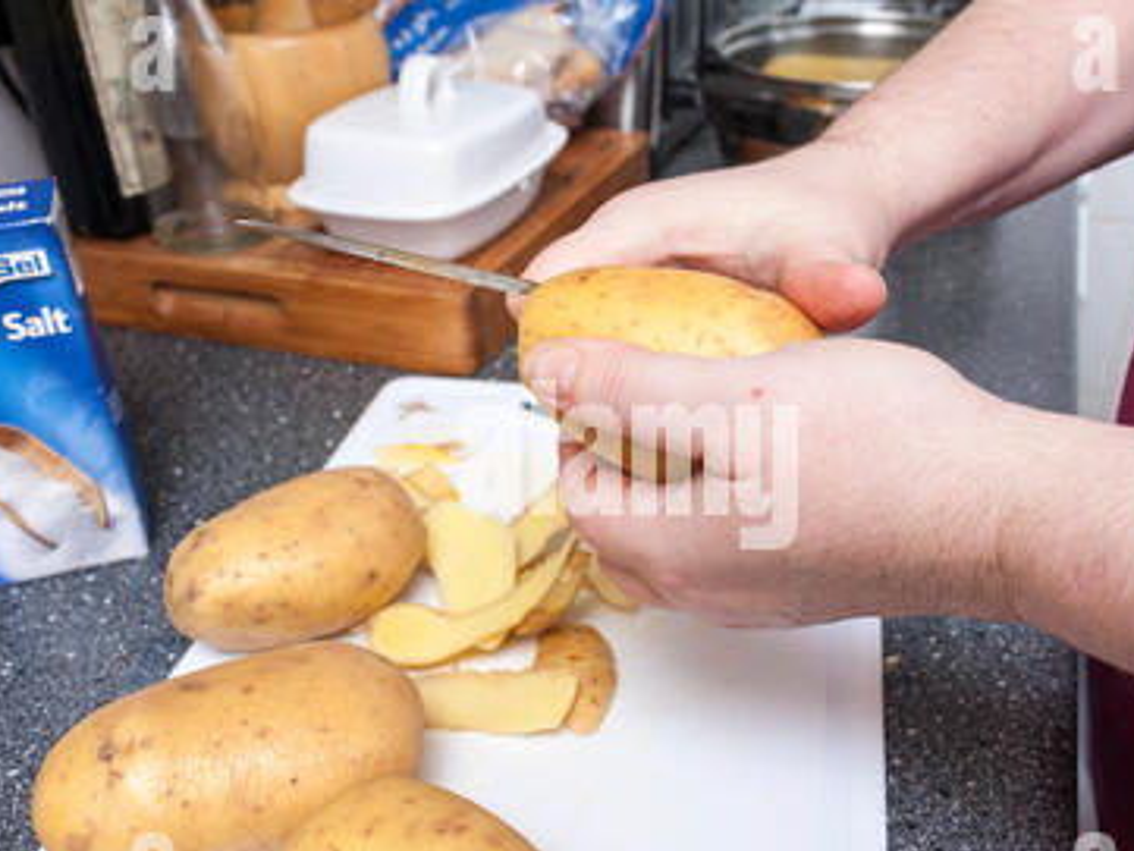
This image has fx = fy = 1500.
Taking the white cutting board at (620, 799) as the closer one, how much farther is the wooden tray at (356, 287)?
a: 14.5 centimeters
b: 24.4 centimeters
b

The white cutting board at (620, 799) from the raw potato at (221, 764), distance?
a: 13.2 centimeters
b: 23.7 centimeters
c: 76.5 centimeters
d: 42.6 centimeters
a

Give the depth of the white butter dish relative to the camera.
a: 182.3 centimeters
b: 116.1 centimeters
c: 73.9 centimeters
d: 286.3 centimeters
c

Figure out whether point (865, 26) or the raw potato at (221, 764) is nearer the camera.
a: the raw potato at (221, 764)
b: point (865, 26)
a

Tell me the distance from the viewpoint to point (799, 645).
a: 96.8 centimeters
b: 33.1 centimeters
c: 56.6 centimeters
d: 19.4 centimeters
c

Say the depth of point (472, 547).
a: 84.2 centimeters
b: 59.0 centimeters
b

